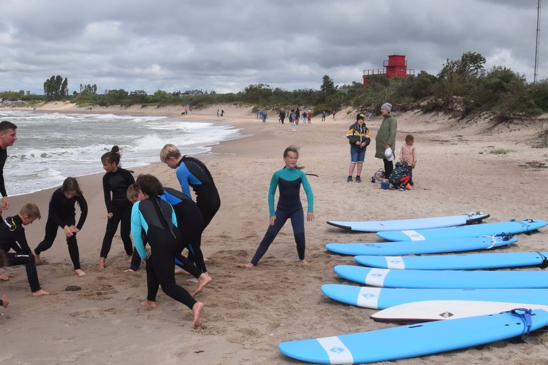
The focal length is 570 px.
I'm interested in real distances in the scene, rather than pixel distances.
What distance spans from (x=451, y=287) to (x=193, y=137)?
3000 centimetres

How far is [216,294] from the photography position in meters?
5.77

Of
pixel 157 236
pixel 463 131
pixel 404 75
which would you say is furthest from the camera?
pixel 404 75

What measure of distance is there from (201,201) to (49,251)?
117 inches

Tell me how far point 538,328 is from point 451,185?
27.7 feet

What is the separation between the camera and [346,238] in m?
8.10

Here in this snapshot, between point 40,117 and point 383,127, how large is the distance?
6856 cm

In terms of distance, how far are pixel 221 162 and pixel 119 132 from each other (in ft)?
73.8

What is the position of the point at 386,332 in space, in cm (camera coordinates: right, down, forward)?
(91, 122, 456)

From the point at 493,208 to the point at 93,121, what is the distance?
56.7m

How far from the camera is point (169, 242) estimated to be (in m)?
5.17

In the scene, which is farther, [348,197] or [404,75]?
[404,75]

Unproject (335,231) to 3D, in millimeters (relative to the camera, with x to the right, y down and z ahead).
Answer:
(921, 752, 8581)

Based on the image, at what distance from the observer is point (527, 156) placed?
17928mm

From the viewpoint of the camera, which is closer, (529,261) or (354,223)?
(529,261)

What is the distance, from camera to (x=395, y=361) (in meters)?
4.19

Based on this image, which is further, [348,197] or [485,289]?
[348,197]

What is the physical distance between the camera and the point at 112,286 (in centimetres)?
615

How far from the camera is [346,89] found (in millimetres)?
66644

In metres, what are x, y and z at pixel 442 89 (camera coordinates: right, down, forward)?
(11.60, -6.39, 39.67)

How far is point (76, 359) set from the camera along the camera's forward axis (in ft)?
14.1

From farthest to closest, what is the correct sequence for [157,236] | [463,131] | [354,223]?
1. [463,131]
2. [354,223]
3. [157,236]

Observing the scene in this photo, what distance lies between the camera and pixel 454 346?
170 inches
